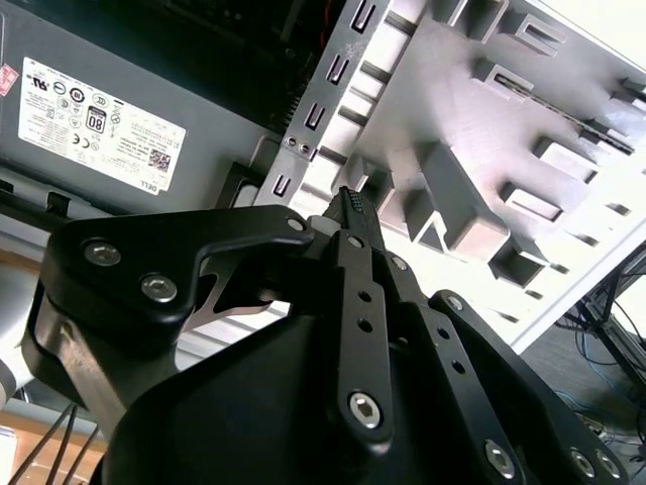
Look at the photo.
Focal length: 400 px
Query: Point (153, 138) further away than the thin dark strip located at (561, 112)?
1) No 2) Yes
Result: 1
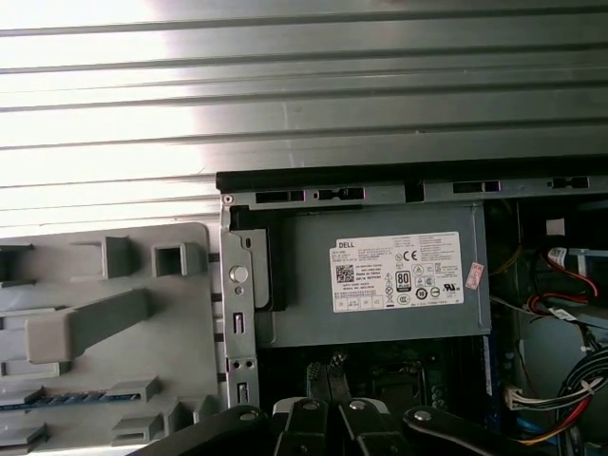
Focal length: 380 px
Query: The fixture located at (105, 314) further away than the ram located at (47, 400)?
1) No 2) Yes
Result: 1
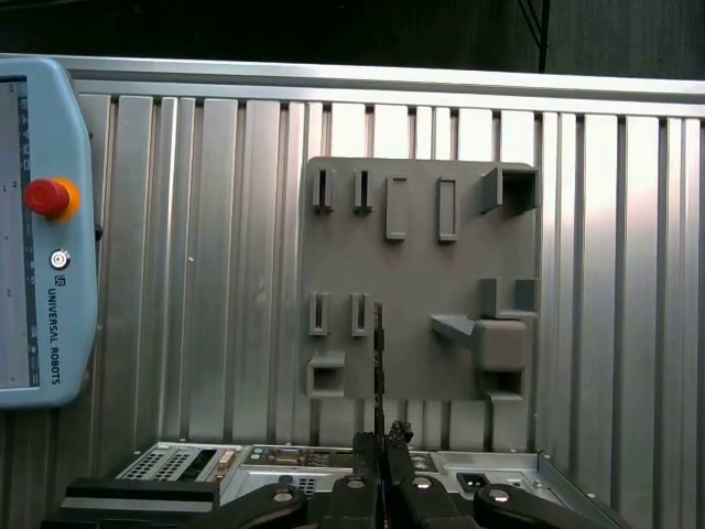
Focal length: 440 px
Query: The pendant located at (33, 231) further away than point (465, 53)?
1) Yes 2) No
Result: 2
